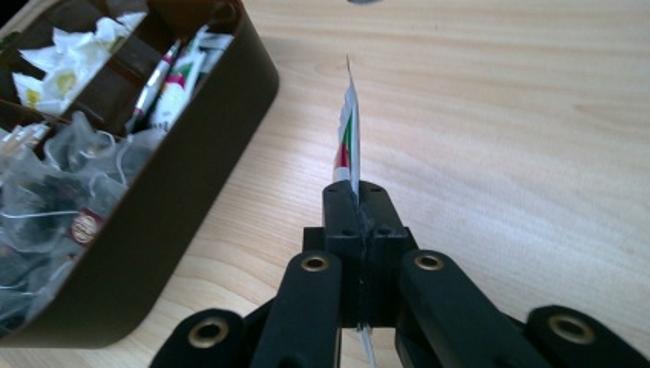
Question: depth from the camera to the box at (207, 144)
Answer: Maybe 21.7 cm.

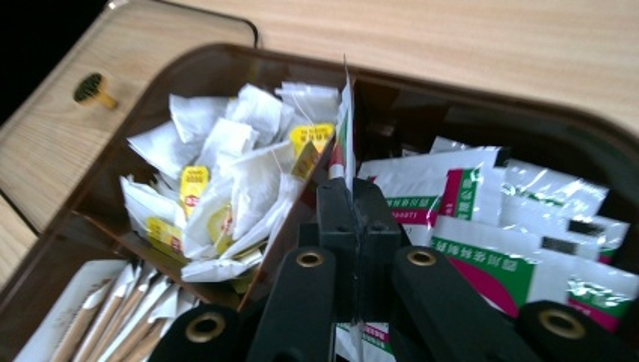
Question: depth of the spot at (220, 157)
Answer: Maybe 16.9 cm.

